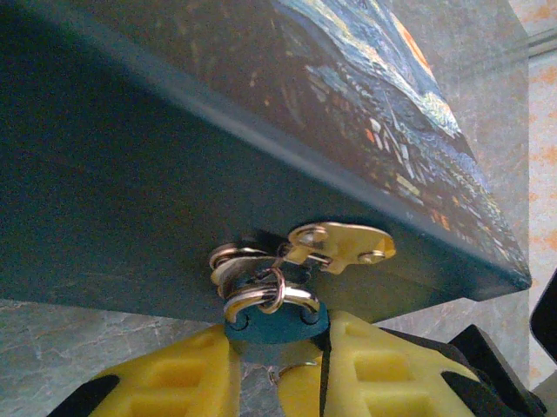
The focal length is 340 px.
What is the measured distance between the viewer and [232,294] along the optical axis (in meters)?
0.077

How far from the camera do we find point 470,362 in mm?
146

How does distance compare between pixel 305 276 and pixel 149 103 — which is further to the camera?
pixel 305 276

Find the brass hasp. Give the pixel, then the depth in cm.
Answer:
(343,243), 6.6 cm

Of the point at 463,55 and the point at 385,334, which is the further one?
the point at 463,55

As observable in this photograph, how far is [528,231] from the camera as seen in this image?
572mm

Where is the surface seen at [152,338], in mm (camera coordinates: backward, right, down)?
(-147, -52, 56)

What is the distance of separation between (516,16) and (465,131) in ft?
1.001

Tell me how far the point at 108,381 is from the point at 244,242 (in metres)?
0.036

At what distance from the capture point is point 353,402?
5.5 centimetres

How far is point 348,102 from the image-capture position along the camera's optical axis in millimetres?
72

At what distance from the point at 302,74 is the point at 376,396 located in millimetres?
58

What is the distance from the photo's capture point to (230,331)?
0.079m

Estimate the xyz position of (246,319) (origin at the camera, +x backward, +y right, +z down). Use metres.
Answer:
(-0.082, -0.007, 0.026)

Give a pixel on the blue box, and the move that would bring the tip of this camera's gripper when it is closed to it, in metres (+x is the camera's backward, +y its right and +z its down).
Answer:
[156,174], offset (0.041, -0.019, -0.040)

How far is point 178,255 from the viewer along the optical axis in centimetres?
7.8

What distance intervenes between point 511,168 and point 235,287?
0.534m

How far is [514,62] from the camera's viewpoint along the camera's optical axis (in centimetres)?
51.0

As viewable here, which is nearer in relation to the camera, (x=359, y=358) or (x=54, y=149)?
(x=54, y=149)
